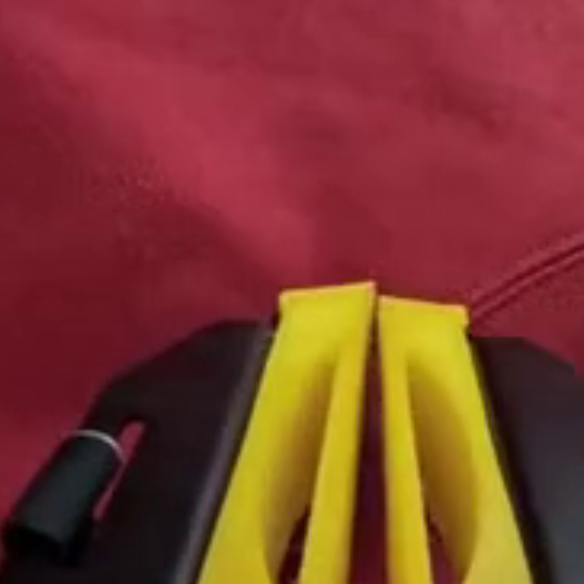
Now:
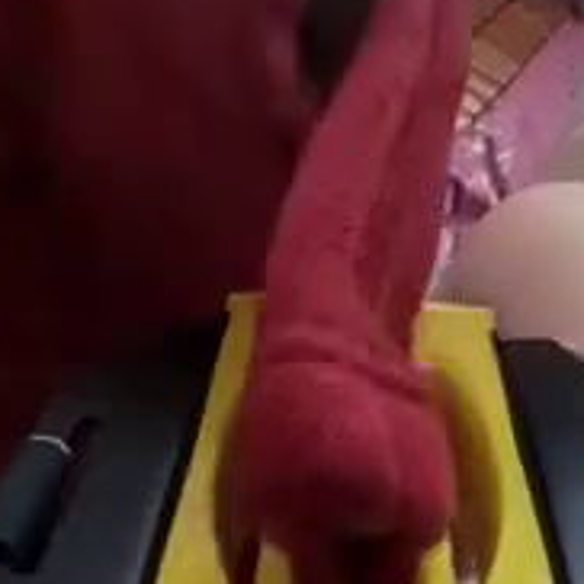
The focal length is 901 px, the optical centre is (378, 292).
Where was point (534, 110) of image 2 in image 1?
out of view
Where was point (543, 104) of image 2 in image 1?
out of view
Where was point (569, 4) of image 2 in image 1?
out of view
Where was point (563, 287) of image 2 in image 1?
out of view
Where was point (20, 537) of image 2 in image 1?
on the gripper
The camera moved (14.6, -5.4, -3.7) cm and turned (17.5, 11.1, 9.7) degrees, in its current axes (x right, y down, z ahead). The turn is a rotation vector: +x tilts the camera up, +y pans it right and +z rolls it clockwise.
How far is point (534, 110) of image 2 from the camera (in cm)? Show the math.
In image 1: out of view, so can't triangulate
Depth by eye: about 60.8 cm
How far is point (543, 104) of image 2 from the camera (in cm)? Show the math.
In image 1: out of view, so can't triangulate
Depth by eye: about 62.4 cm
